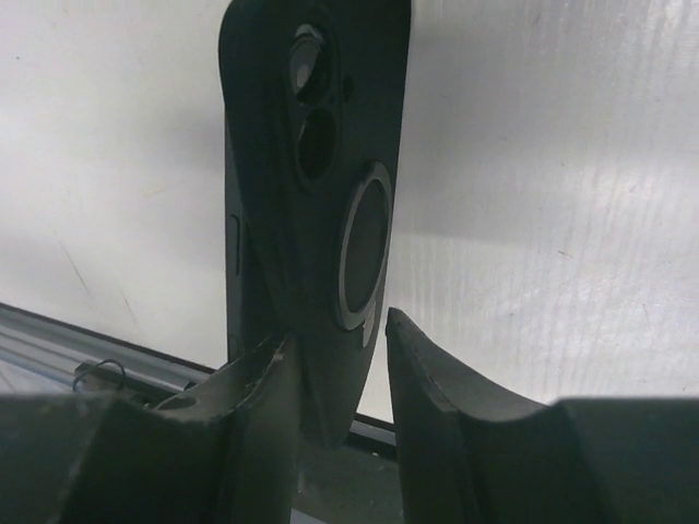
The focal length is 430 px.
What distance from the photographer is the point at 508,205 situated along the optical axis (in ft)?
0.47

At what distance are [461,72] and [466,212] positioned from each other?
0.05 meters

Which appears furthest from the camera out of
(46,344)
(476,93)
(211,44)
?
(46,344)

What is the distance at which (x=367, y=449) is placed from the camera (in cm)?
26.6

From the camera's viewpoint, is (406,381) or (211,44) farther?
(211,44)

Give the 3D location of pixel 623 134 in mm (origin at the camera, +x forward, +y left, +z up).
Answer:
(119, -77, 37)

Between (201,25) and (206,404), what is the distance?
0.445 feet

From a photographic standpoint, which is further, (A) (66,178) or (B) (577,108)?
(A) (66,178)

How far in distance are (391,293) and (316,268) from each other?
0.07 metres

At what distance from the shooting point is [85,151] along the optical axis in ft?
0.69

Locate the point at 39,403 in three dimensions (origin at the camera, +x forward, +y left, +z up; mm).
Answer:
(34, 25, -11)

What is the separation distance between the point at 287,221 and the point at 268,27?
0.135 ft

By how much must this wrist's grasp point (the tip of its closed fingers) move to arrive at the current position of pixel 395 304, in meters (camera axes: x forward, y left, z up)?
(0.039, -0.021, 0.002)

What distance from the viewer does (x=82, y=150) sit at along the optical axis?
20.9 cm

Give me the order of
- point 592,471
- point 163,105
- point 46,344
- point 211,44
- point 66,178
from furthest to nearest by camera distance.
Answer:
1. point 46,344
2. point 66,178
3. point 163,105
4. point 211,44
5. point 592,471

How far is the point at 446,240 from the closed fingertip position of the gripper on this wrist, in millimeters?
48

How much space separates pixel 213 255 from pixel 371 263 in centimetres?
10.3

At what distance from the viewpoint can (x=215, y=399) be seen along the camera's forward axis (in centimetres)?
7.5

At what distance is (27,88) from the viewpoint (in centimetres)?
20.0

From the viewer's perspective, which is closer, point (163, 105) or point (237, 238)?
point (237, 238)

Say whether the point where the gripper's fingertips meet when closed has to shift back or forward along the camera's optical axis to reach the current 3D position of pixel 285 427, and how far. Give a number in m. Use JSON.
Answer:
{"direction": "back", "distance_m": 0.043}

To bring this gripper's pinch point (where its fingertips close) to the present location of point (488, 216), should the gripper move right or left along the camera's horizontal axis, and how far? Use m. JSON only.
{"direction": "right", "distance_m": 0.049}

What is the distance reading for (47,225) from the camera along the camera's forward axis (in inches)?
10.35

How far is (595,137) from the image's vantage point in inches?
4.79

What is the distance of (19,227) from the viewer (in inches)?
10.93

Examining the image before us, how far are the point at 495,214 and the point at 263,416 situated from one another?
0.10m

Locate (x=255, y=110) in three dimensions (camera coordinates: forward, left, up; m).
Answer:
(0.086, 0.019, 0.032)
